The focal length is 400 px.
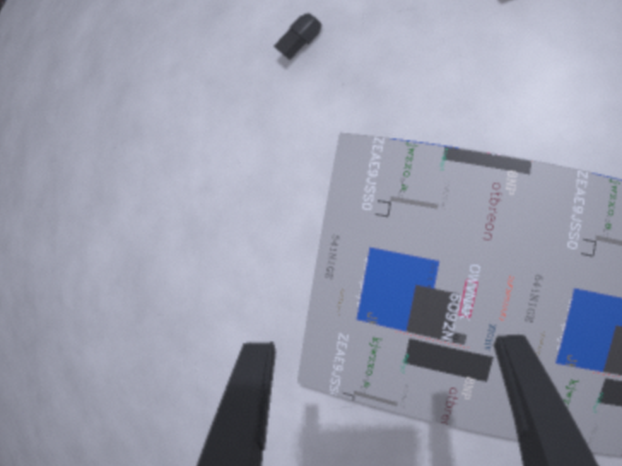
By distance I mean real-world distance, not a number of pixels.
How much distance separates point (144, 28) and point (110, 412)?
0.373 metres

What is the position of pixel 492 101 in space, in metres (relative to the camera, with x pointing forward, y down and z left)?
(0.214, -0.080, -0.106)

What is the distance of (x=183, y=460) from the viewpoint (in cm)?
30.4

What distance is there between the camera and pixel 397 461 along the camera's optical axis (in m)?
0.231

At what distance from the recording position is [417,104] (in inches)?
9.17

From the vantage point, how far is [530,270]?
19.1 centimetres

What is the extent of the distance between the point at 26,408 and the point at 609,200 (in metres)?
0.662

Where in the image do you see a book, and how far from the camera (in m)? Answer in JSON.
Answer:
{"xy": [494, 268], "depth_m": 0.199}

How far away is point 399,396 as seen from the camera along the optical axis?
0.217 m

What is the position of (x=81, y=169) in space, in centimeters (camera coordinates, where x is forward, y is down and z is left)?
(36.2, -6.5, 23.3)

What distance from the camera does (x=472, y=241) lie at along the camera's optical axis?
0.204 metres

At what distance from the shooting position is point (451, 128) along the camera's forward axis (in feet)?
0.736

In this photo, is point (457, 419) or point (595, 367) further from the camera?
point (457, 419)

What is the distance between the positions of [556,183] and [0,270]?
62.1 cm

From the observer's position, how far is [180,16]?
0.317 meters

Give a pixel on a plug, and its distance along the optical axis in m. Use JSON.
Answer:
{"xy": [298, 34], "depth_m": 0.251}

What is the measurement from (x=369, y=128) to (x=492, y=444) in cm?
21.3
